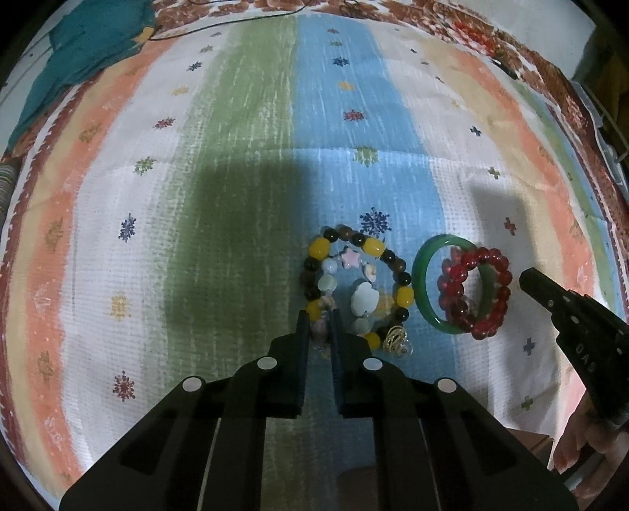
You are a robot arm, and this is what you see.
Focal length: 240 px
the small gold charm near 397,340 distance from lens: 14.3 cm
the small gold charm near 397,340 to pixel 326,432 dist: 7.5 cm
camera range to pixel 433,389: 6.4 cm
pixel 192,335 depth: 12.9 cm
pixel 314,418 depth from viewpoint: 12.4 cm
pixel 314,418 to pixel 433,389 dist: 9.0 cm
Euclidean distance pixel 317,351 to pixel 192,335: 7.7 cm
